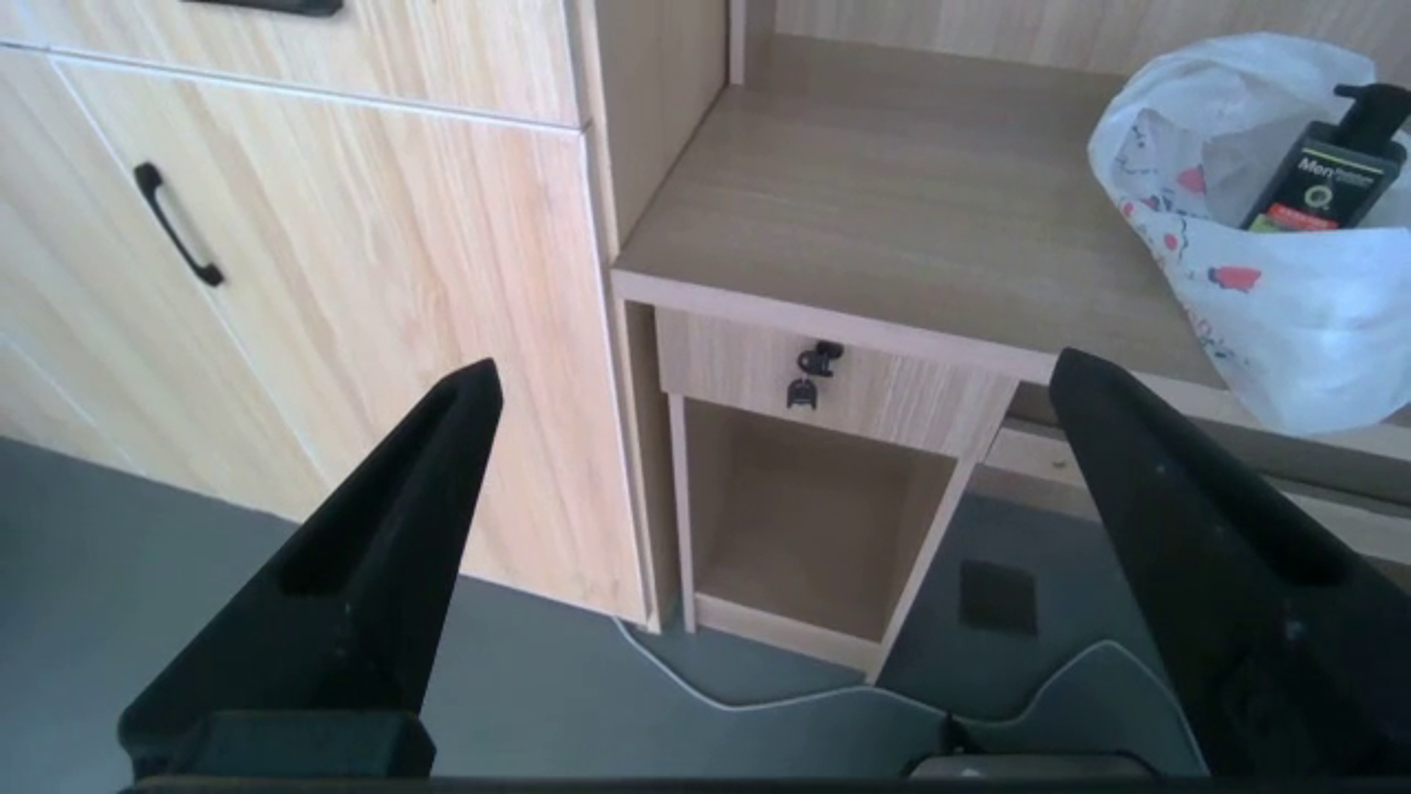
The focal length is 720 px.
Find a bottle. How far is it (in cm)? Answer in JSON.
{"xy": [1339, 168], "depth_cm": 49.3}
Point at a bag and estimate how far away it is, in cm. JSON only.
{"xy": [1295, 296], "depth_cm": 40.8}
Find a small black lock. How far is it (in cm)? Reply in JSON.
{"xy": [801, 389], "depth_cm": 57.1}
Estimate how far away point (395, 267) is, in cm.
60.3
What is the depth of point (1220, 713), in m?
0.086
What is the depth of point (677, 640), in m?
1.062
